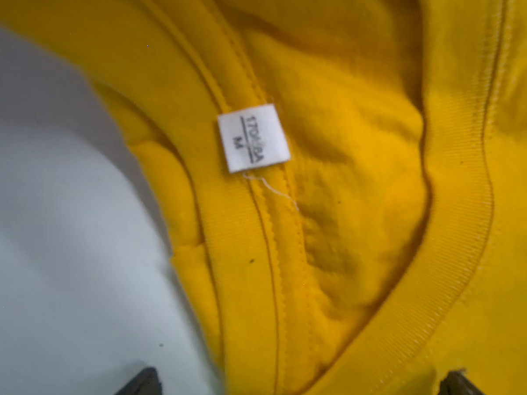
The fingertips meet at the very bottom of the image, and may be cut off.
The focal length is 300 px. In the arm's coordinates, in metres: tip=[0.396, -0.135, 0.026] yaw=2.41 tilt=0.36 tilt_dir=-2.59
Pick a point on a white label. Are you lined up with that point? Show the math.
White label: at (254, 138)
Going straight down, the gripper lands at: (304, 376)
Error right in the image ≈ -0.014 m
Error up in the image ≈ 0.072 m
Image right, in the arm's axes = (cos(yaw), sin(yaw)) = (cos(2.41), sin(2.41)) = (-0.744, 0.668)
Image up, in the arm's axes = (-sin(yaw), cos(yaw)) = (-0.668, -0.744)
Move = error right × image right + error up × image up = -0.014 × (-0.744, 0.668) + 0.072 × (-0.668, -0.744) = (-0.038, -0.063) m
New position = tip + move = (0.396, -0.135) + (-0.038, -0.063) = (0.358, -0.198) m
Distance to move = √((-0.038)² + (-0.063)²) = 0.074 m
Lined up (within 0.02 m)? 0.074 ≥ 0.02, so no
